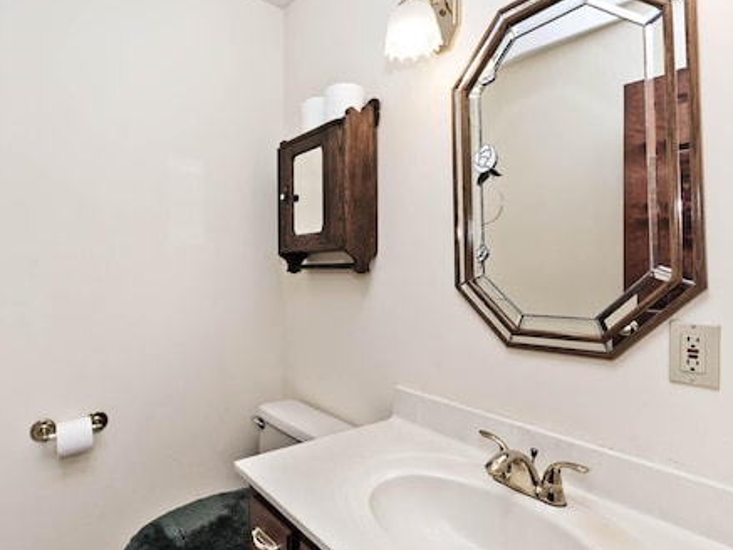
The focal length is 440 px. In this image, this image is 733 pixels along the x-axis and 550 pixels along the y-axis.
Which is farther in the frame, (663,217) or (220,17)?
(220,17)

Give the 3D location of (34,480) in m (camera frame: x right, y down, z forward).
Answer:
(-1.01, 0.62, 1.25)

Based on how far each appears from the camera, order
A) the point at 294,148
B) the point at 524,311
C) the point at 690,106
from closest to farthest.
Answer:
the point at 690,106 < the point at 524,311 < the point at 294,148

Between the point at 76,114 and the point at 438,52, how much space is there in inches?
44.2

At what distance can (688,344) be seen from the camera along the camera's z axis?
829 mm

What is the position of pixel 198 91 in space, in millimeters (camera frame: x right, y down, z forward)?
(-631, -684, 1578)

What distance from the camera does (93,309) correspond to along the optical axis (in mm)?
1350

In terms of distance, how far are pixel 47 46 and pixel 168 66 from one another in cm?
37

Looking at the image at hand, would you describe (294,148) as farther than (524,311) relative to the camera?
Yes

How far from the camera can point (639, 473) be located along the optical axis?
2.86ft

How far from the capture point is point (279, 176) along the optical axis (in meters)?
1.65

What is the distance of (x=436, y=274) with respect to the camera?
1.22 m

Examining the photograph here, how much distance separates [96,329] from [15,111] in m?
0.70

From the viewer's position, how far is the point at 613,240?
3.03 feet

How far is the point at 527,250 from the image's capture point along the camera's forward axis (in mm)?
1057

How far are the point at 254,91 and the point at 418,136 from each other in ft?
2.73

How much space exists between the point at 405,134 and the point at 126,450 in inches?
53.8

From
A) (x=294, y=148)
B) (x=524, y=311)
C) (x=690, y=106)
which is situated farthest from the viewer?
(x=294, y=148)

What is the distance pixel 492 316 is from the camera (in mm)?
1101

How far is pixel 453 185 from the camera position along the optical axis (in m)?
1.17

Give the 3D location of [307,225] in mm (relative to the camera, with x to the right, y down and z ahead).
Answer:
(-213, -173, 1525)

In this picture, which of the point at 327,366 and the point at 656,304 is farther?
the point at 327,366

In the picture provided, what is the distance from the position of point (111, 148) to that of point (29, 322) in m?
0.61
